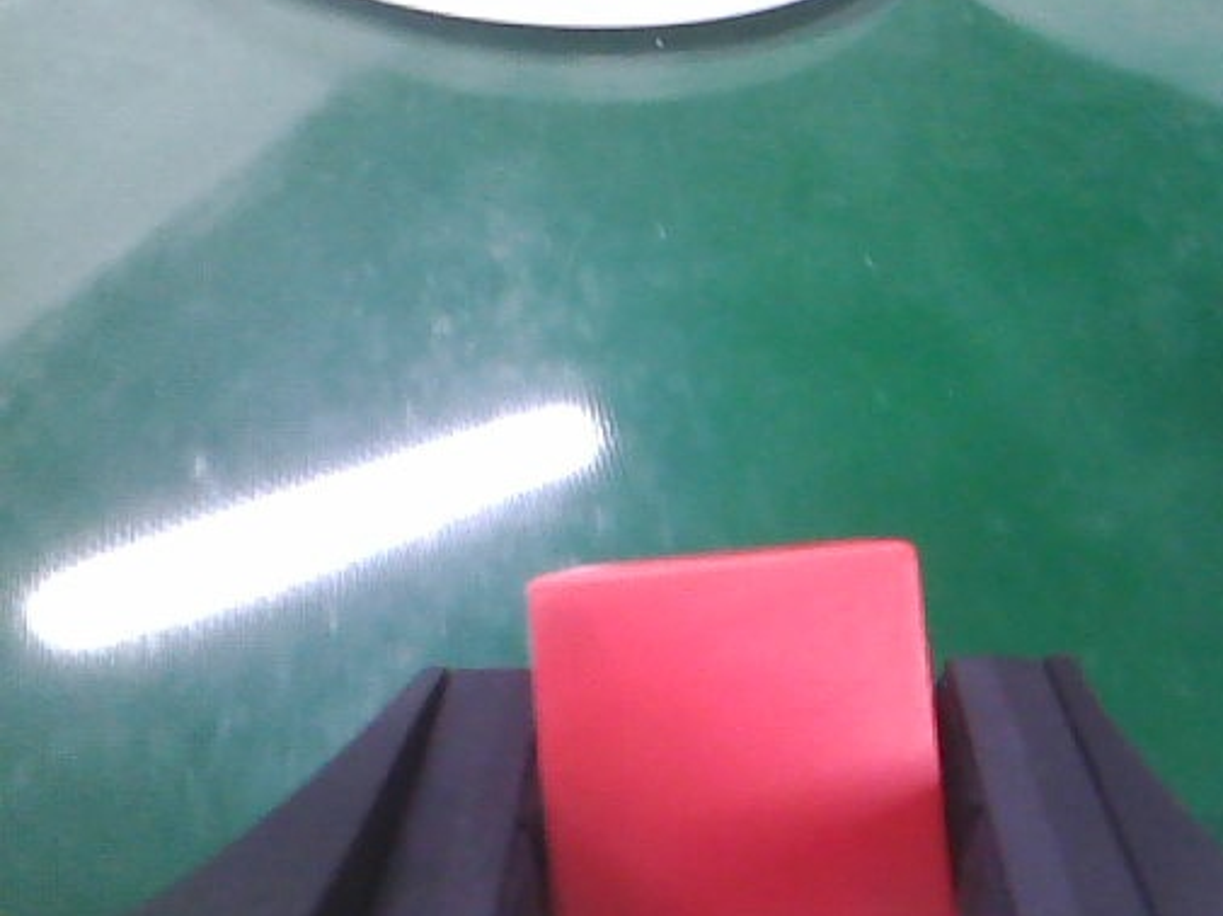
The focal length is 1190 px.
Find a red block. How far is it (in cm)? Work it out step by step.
Pixel: (739, 771)
Endpoints: (544, 781), (936, 741)
Size in pixels = sqrt((936 - 544)^2 + (781 - 741)^2) = 394 px
Physical size: about 3.5 cm
Depth = focal length * physical size / size in pixels = 1190 * 3.5 / 394 = 10.6 cm
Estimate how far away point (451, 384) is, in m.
0.50
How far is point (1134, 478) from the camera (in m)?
0.50
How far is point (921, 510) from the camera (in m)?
0.48
